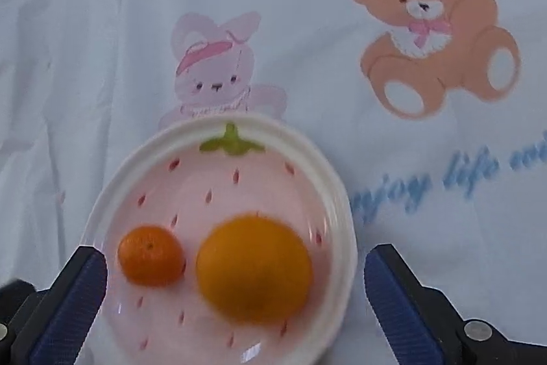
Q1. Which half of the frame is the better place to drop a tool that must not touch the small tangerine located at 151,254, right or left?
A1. Right

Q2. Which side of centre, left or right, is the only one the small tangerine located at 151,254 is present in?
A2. Left

